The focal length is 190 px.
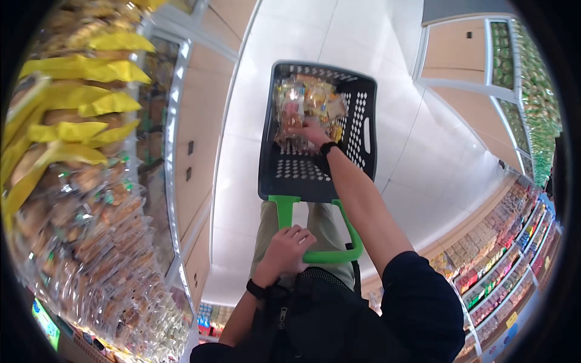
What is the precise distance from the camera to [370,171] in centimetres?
59.6

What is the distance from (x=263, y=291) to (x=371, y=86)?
71.5 cm

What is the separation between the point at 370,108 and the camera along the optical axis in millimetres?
582

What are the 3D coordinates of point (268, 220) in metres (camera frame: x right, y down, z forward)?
(-0.060, 0.161, 0.725)

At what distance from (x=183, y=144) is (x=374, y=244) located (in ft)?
2.013

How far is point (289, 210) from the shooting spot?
546mm

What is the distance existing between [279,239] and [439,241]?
1997mm

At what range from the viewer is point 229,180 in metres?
1.273

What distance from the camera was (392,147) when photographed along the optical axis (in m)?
1.125

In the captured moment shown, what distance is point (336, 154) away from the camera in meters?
0.450

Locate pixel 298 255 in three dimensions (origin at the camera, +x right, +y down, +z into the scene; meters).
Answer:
(0.031, 0.170, 0.393)

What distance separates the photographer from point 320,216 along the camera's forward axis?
2.276 feet

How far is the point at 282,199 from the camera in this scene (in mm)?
573

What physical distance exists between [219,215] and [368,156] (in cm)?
118.8

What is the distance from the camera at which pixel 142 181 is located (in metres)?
0.391

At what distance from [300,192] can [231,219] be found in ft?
2.937

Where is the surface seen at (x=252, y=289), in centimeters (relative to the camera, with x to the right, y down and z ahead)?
(-7.3, 25.7, 37.7)

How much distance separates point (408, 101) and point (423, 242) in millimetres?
1508
